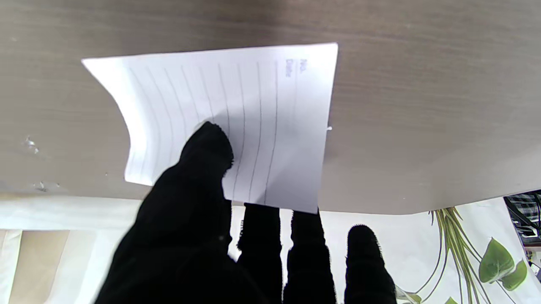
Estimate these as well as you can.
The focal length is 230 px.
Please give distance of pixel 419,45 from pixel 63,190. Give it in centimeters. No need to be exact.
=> 47 centimeters
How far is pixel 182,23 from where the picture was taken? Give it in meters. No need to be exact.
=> 0.08 meters
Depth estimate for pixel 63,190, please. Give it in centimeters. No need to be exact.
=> 36 centimeters
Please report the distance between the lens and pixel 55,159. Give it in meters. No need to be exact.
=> 0.22 meters
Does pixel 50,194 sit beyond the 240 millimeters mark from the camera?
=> yes
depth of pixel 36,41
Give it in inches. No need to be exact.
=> 3 inches
